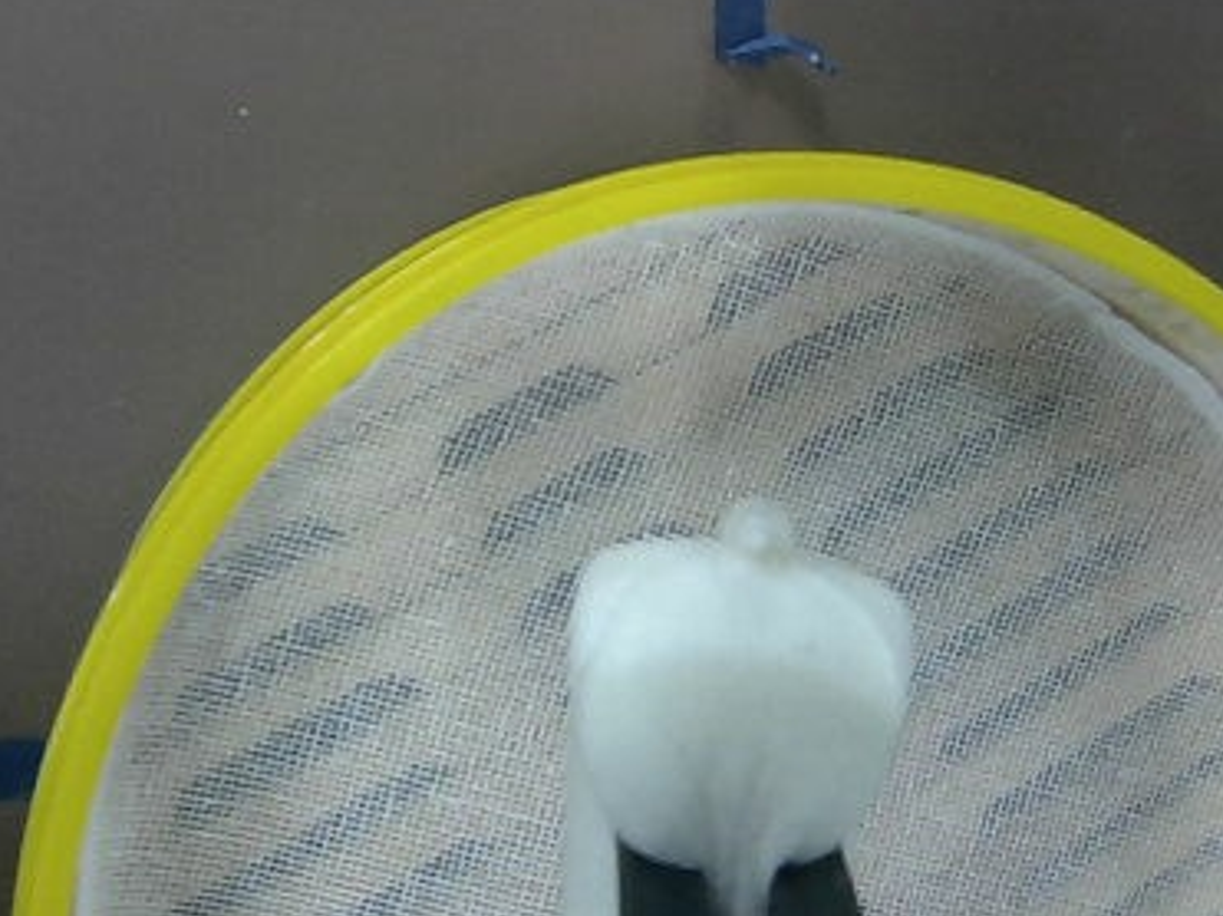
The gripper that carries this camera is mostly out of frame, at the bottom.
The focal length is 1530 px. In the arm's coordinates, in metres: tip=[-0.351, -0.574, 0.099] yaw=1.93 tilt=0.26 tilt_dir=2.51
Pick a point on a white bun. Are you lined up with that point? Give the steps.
White bun: pixel (730, 683)
Spot straight below the gripper: (569, 729)
Offset right in the picture ≈ 0.002 m
Offset up in the picture ≈ 0.023 m
Picture right, in the arm's axes = (cos(yaw), sin(yaw)) = (cos(1.93), sin(1.93)) = (-0.352, 0.936)
Picture up, in the arm's axes = (-sin(yaw), cos(yaw)) = (-0.936, -0.352)
Move = offset right × picture right + offset up × picture up = 0.002 × (-0.352, 0.936) + 0.023 × (-0.936, -0.352) = (-0.022, -0.006) m
Goal = tip + move = (-0.351, -0.574) + (-0.022, -0.006) = (-0.373, -0.580) m
Distance to move = √((-0.022)² + (-0.006)²) = 0.023 m
Lined up (within 0.02 m)? 0.023 ≥ 0.02, so no
